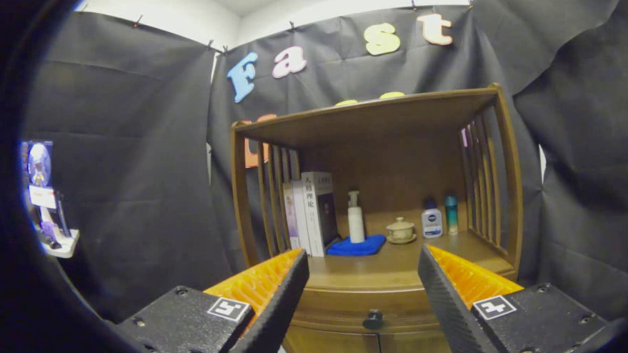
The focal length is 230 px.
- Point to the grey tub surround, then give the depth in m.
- I don't see the grey tub surround anywhere in the frame.
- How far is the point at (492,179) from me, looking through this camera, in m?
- 0.383 m
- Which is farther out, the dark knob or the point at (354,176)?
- the point at (354,176)
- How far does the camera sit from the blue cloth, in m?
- 0.606 m
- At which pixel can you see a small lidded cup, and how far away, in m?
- (400,230), 0.612 m
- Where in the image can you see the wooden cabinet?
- (509,184)
